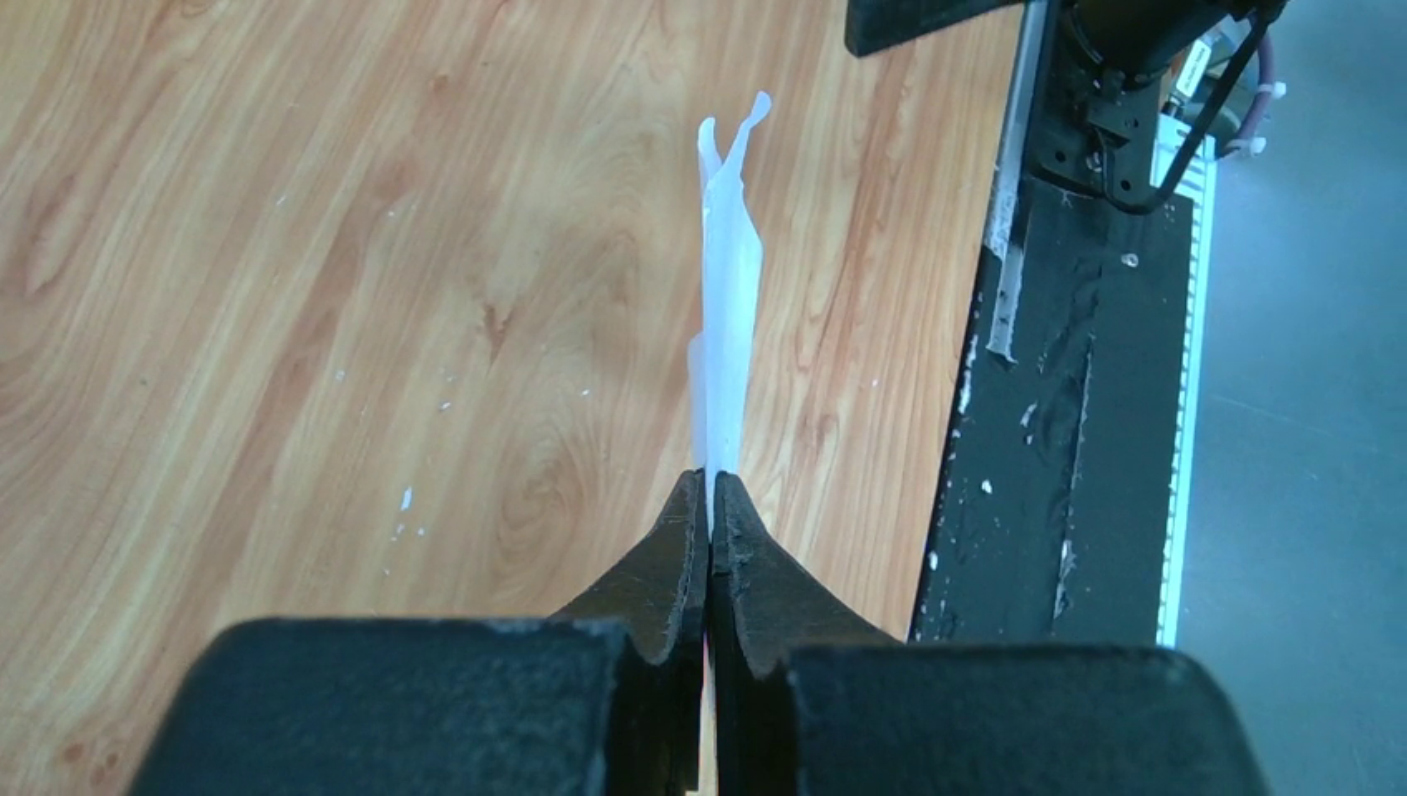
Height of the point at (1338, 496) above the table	0 millimeters
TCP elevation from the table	143 millimeters
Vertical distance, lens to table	289 millimeters
